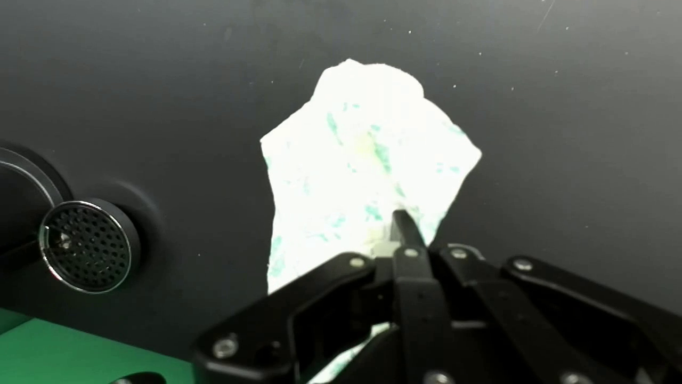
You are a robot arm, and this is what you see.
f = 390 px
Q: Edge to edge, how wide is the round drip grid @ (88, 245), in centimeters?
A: Approximately 8.8 cm.
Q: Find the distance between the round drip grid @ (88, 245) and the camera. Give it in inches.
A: Approximately 14.2 in.
